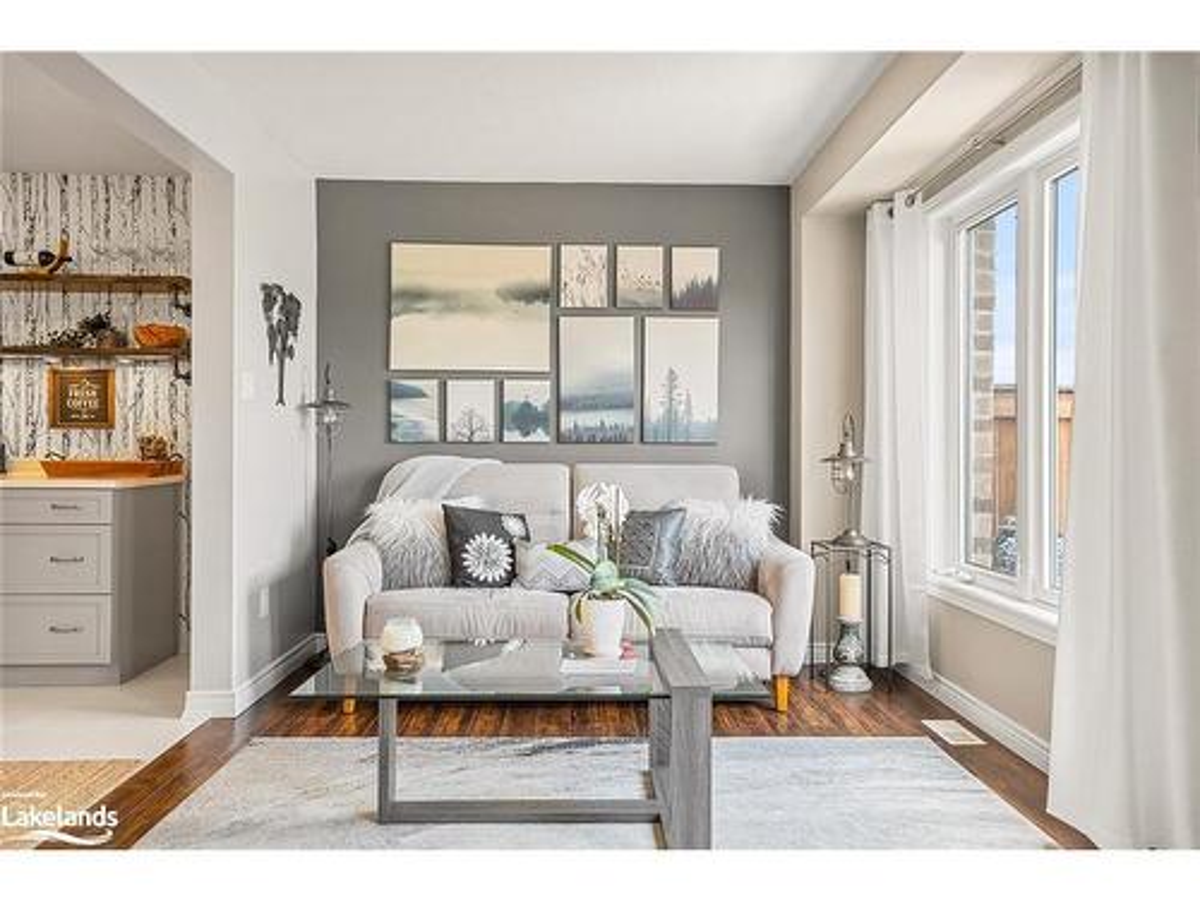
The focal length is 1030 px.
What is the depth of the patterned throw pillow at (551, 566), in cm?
452.7
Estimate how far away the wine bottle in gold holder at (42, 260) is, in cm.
533.2
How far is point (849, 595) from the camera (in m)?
4.68
